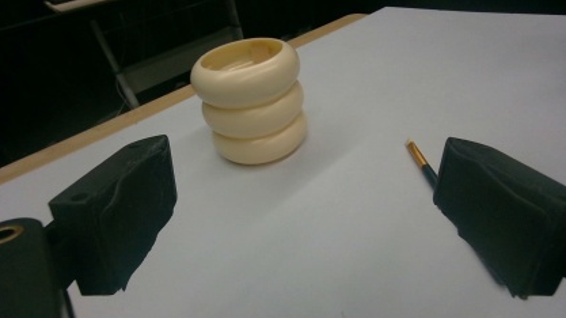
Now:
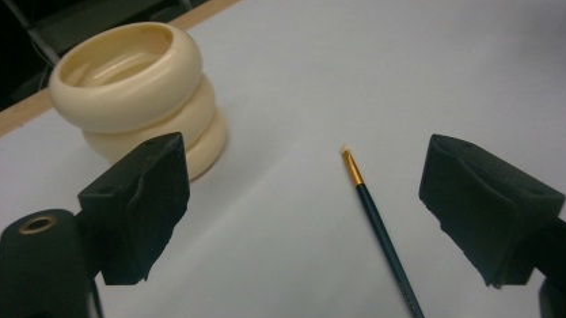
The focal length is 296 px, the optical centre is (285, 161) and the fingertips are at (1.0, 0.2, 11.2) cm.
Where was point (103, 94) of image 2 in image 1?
[230, 76]
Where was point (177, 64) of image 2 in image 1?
[284, 63]
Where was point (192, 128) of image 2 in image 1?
[284, 116]
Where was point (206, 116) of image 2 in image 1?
[293, 112]
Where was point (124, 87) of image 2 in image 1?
[244, 73]
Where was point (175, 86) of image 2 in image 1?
[281, 79]
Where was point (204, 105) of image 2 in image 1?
[294, 102]
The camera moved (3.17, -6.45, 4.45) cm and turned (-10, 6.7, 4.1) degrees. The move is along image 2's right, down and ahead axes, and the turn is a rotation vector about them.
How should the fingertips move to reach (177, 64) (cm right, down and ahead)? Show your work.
In image 1: (284, 63)
Lens distortion: small
Corrected for the turn = (284, 63) rotated by (10, -6.7, -4.1) degrees = (238, 2)
Parallax in y = 2 - 64 = -62 px
Pixels from centre = 2 - 161 = -159 px
Depth = (focal length * move down - pixels from centre * move ahead) / parallax = (296 * (-6.45) - (-159) * 4.45) / (-62) = (-1909.2 - (-707.55)) / (-62) = -1201.65 / (-62) = 19.4 cm
Right of the camera = (x - centre x) * depth / focal length = (177 - 285) * 19.4 / 296 = -7.1 cm
Down from the camera = (y - centre y) * depth / focal length = (64 - 161) * 19.4 / 296 = -6.4 cm
From the fingertips = (right, down, depth) - fingertips = (-7.1, -6.4, 19.4) - (1.0, 0.2, 11.2) = (-8.1, -6.6, 8.2) cm
Between the fingers? no
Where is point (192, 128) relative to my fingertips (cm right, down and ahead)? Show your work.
In image 1: (284, 116)
Lens distortion: small
Corrected for the turn = (284, 116) rotated by (10, -6.7, -4.1) degrees = (243, 62)
Parallax in y = 62 - 128 = -66 px
Pixels from centre = 62 - 161 = -99 px
Depth = (focal length * move down - pixels from centre * move ahead) / parallax = (296 * (-6.45) - (-99) * 4.45) / (-66) = (-1909.2 - (-440.55)) / (-66) = -1468.65 / (-66) = 22.3 cm
Right of the camera = (x - centre x) * depth / focal length = (192 - 285) * 22.3 / 296 = -7.0 cm
Down from the camera = (y - centre y) * depth / focal length = (128 - 161) * 22.3 / 296 = -2.5 cm
From the fingertips = (right, down, depth) - fingertips = (-7.0, -2.5, 22.3) - (1.0, 0.2, 11.2) = (-8.0, -2.7, 11.1) cm
Between the fingers? no
